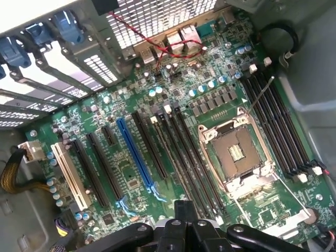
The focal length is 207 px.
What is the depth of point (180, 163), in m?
0.260
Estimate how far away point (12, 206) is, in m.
0.203
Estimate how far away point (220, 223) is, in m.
0.244
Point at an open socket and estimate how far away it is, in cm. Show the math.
Location: (237, 152)
Edges: (222, 123), (253, 190)
Size in the image = sqrt((253 - 222)**2 + (190 - 123)**2) = 74 px
Physical size ~ 9.4 cm
Distance from the camera = focal length * physical size / size in the image = 207 * 9.4 / 74 = 26.3 cm
